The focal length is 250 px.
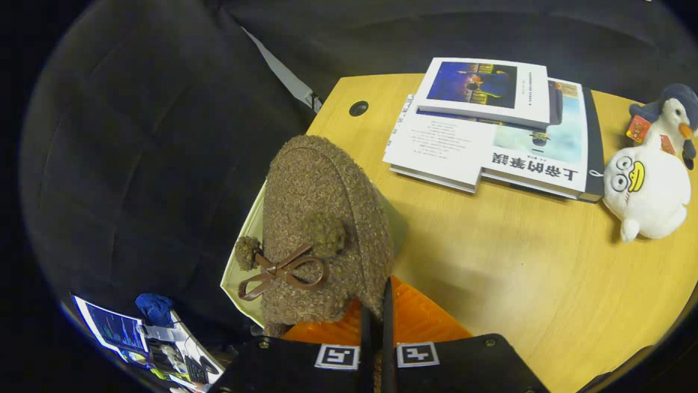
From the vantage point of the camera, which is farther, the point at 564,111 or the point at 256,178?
the point at 256,178

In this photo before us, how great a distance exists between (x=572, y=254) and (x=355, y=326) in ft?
1.248

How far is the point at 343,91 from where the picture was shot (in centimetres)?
68.8

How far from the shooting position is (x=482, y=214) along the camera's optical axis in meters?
0.363

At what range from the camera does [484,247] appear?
0.341m

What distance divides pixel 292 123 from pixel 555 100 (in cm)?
99.0

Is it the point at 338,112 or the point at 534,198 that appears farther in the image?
the point at 338,112

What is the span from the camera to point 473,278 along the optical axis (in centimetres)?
33.1

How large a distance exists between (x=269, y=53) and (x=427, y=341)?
3.513 feet

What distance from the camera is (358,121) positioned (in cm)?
59.7

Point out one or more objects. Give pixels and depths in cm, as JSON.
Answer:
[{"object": "table", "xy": [528, 263], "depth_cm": 29.2}]

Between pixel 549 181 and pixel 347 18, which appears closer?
pixel 549 181

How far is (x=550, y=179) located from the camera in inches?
10.06

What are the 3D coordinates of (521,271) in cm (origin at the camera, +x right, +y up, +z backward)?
(25.9, -14.0, -29.4)

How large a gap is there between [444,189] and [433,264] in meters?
0.153

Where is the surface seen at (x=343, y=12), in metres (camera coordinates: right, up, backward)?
(-0.035, 0.557, -0.478)

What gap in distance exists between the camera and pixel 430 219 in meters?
0.407

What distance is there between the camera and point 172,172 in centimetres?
72.0
